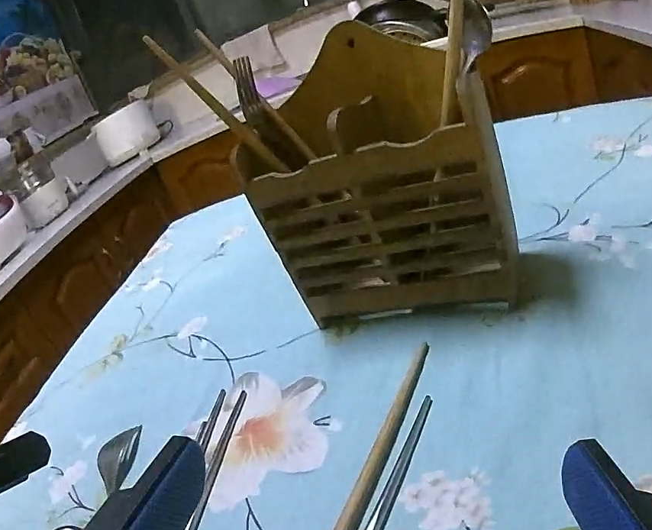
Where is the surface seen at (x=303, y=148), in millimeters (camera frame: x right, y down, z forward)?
(-16, -80, 316)

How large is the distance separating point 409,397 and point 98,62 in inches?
99.14

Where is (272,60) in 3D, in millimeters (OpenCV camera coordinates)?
(-231, -831, 1787)

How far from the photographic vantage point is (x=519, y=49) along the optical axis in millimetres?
1099

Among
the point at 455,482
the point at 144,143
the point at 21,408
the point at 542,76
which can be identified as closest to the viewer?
the point at 455,482

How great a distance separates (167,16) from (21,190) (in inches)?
44.32

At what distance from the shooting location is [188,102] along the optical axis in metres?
1.987

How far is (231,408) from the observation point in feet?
0.967

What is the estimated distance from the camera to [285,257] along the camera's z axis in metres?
0.307

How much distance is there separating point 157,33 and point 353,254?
221.2 cm

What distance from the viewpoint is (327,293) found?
314mm

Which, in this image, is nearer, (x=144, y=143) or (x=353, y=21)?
(x=353, y=21)

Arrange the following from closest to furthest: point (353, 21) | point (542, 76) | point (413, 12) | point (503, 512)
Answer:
point (503, 512) < point (353, 21) < point (542, 76) < point (413, 12)

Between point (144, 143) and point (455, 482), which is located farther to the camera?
point (144, 143)

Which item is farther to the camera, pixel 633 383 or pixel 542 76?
pixel 542 76

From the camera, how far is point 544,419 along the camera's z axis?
0.629ft

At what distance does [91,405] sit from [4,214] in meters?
1.094

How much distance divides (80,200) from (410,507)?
5.190 feet

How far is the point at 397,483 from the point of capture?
0.199 metres

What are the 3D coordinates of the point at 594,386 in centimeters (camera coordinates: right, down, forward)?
(12.7, 5.7, 19.3)

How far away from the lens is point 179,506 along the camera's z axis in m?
0.096

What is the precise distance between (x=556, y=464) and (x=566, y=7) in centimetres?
155.3

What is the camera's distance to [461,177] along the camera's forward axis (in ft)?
0.770
